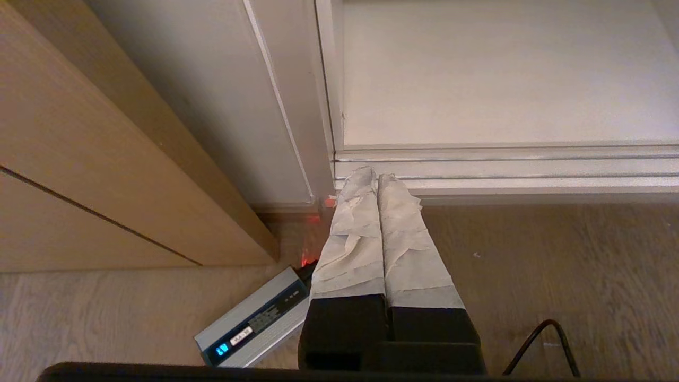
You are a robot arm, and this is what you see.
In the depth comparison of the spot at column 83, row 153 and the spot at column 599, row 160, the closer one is the spot at column 83, row 153.
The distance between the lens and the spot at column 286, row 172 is 586 mm.
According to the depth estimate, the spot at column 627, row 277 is 651 mm from the camera.
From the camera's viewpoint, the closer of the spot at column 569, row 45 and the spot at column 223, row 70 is the spot at column 223, row 70.
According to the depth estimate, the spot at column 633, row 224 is 699 mm from the camera.
